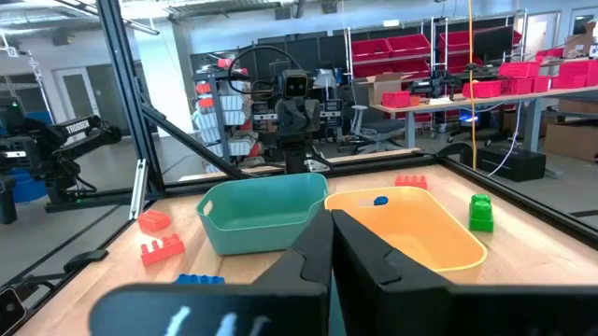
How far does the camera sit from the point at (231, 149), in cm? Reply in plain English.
In this image, the depth of the point at (231, 149) is roughly 282.6 cm.

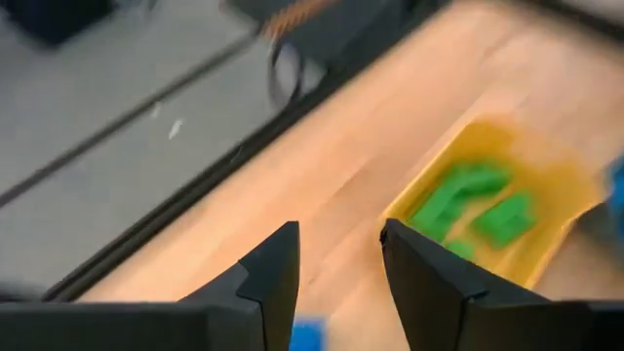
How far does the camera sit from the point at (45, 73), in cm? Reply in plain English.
In this image, the depth of the point at (45, 73) is roughly 172.7 cm.

